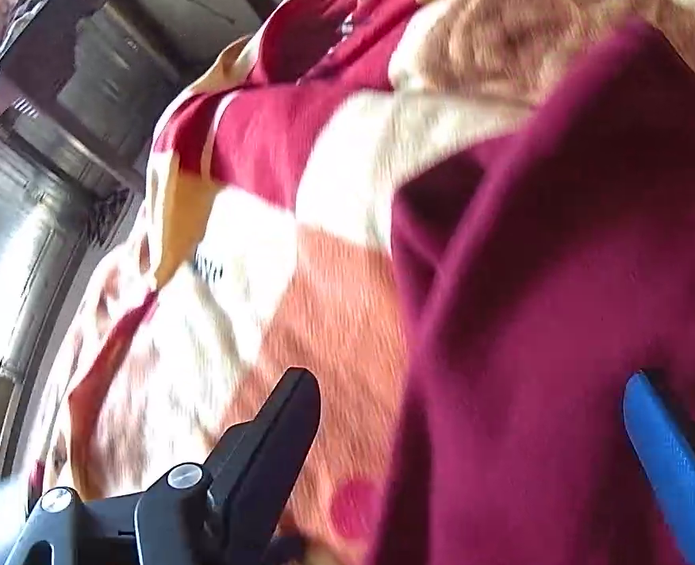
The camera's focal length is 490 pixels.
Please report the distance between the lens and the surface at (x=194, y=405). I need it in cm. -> The camera sees the surface at (x=194, y=405) at a depth of 27.1 cm.
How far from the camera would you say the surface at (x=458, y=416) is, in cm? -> The distance between the lens and the surface at (x=458, y=416) is 14.2 cm.
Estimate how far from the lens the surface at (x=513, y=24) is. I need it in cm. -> Seen from the camera, the surface at (x=513, y=24) lies at a depth of 22.5 cm.
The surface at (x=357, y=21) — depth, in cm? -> The camera is separated from the surface at (x=357, y=21) by 36.8 cm.
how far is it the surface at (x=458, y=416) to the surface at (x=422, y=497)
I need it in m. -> A straight line from the surface at (x=458, y=416) to the surface at (x=422, y=497) would be 0.036 m long.
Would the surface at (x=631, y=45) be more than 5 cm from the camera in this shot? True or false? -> true
